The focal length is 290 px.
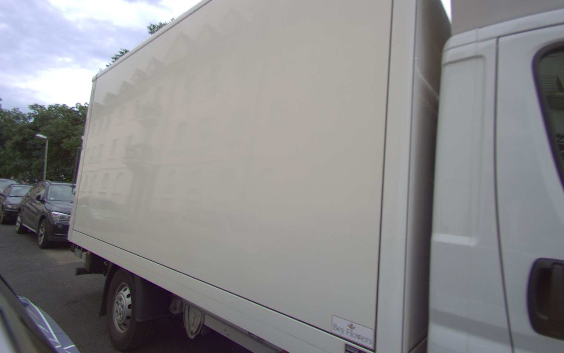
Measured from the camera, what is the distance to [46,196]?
7242 mm

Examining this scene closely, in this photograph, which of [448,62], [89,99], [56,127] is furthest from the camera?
[56,127]

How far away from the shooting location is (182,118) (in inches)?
92.6

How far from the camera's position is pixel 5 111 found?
41.0m

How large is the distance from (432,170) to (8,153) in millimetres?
48254

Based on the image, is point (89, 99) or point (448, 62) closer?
point (448, 62)

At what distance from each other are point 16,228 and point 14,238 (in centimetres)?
149

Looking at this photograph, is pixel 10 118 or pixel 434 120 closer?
pixel 434 120

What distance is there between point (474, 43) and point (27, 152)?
127ft

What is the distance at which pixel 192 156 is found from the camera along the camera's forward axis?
7.28 ft

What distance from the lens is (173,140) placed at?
7.96ft

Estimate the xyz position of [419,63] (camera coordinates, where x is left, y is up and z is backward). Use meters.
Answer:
(-0.54, 0.42, -1.13)

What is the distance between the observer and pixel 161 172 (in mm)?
2408

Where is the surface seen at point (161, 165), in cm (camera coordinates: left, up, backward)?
(81, 7, -206)

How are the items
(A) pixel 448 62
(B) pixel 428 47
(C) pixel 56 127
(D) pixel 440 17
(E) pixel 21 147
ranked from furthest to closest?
(E) pixel 21 147, (C) pixel 56 127, (D) pixel 440 17, (B) pixel 428 47, (A) pixel 448 62

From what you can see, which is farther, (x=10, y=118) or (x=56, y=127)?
(x=10, y=118)

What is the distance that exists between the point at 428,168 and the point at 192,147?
65.7 inches

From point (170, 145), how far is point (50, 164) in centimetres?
3089

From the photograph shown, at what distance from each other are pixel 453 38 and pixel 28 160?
121 feet

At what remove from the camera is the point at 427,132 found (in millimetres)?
1123

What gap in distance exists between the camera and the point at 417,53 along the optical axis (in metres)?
1.11

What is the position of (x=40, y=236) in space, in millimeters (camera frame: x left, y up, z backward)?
(6086, -1529, -7515)

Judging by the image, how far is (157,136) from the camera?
2345 millimetres
